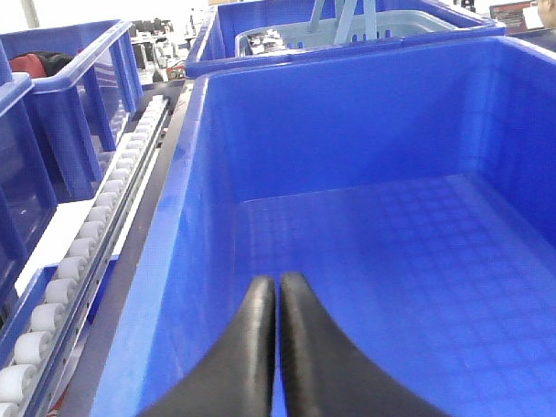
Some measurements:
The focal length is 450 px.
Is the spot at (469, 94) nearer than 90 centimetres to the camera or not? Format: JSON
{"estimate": true}

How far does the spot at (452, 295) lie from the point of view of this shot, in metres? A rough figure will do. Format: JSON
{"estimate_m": 0.39}

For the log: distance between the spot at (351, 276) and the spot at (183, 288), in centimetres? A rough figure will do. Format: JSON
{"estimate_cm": 21}

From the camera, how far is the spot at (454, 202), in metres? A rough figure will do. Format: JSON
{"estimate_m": 0.51}

